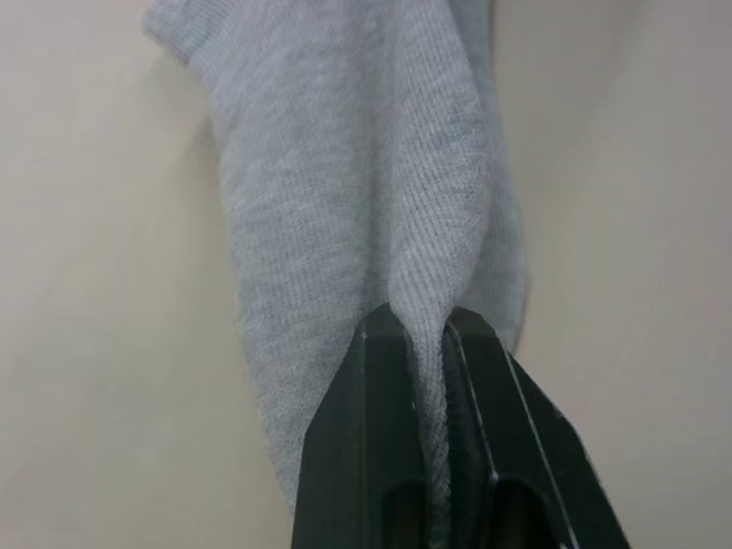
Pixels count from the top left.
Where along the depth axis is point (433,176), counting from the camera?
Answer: The range from the camera to point (433,176) is 9.6 centimeters.
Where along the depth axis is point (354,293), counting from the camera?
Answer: The range from the camera to point (354,293) is 9.6 centimeters.
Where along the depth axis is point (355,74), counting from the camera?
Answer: The range from the camera to point (355,74) is 11.1 centimeters.
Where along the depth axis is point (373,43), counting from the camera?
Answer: The range from the camera to point (373,43) is 11.4 centimeters.
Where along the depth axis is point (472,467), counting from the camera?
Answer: The range from the camera to point (472,467) is 6.2 centimeters.
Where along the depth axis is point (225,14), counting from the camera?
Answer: The range from the camera to point (225,14) is 11.5 centimeters.
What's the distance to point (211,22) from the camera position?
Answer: The picture puts point (211,22) at a depth of 11.6 centimeters.
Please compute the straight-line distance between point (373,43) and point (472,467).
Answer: The distance separating point (373,43) and point (472,467) is roughly 9.2 centimeters.
